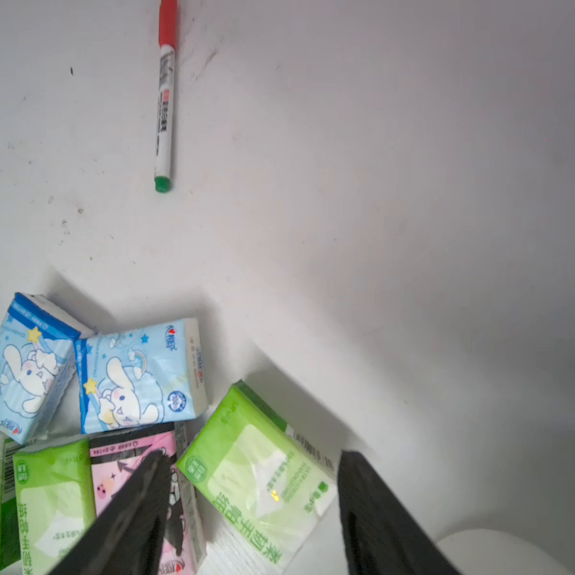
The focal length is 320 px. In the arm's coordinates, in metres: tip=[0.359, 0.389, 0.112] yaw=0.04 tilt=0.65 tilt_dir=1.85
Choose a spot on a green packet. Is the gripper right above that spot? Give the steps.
Green packet: pixel (253, 465)
Spot straight below the gripper: (273, 413)
Error right in the picture: about -0.010 m
Error up in the picture: about -0.023 m
Picture right, in the arm's axes = (cos(yaw), sin(yaw)) = (cos(0.04), sin(0.04)) = (0.999, 0.040)
Picture up, in the arm's axes = (-sin(yaw), cos(yaw)) = (-0.040, 0.999)
Move = error right * picture right + error up * picture up = -0.010 * (0.999, 0.040) + (-0.023) * (-0.040, 0.999) = (-0.009, -0.023) m
Target = tip + move = (0.359, 0.389) + (-0.009, -0.023) = (0.350, 0.366) m
Distance to move = sqrt((-0.009)^2 + (-0.023)^2) = 0.025 m
Lined up (within 0.02 m)? 0.025 >= 0.02, so no
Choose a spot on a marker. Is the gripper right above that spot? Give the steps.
Marker: pixel (170, 39)
Spot straight below the gripper: (273, 413)
Error right in the picture: about -0.073 m
Error up in the picture: about 0.236 m
Picture right, in the arm's axes = (cos(yaw), sin(yaw)) = (cos(0.04), sin(0.04)) = (0.999, 0.040)
Picture up, in the arm's axes = (-sin(yaw), cos(yaw)) = (-0.040, 0.999)
Move = error right * picture right + error up * picture up = -0.073 * (0.999, 0.040) + 0.236 * (-0.040, 0.999) = (-0.082, 0.233) m
Target = tip + move = (0.359, 0.389) + (-0.082, 0.233) = (0.277, 0.622) m
Distance to move = sqrt((-0.082)^2 + 0.233^2) = 0.247 m
Lined up (within 0.02 m)? 0.247 >= 0.02, so no
